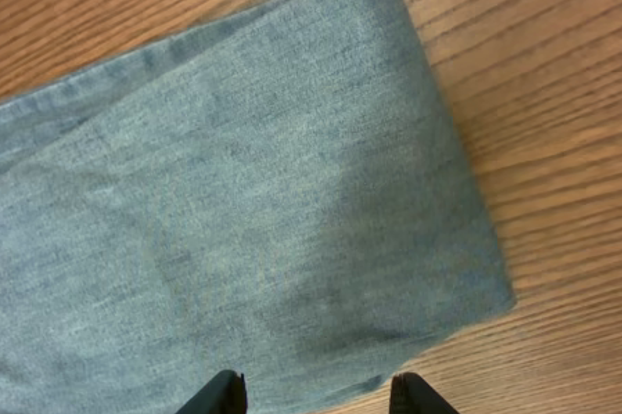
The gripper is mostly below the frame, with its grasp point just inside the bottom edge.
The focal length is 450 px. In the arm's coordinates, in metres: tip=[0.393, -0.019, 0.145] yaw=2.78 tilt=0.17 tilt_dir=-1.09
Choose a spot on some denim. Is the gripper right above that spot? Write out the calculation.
Denim: at (201, 213)
Spot straight below the gripper: (353, 207)
Gap right in the picture ≈ -0.085 m
Gap up in the picture ≈ -0.007 m
Picture right, in the arm's axes = (cos(yaw), sin(yaw)) = (cos(2.78), sin(2.78)) = (-0.935, 0.354)
Picture up, in the arm's axes = (-sin(yaw), cos(yaw)) = (-0.354, -0.935)
Move = gap right × picture right + gap up × picture up = -0.085 × (-0.935, 0.354) + (-0.007) × (-0.354, -0.935) = (0.082, -0.024) m
New position = tip + move = (0.393, -0.019) + (0.082, -0.024) = (0.475, -0.043) m
Distance to move = √(0.082² + (-0.024)²) = 0.085 m
Lined up (within 0.02 m)? 0.085 ≥ 0.02, so no
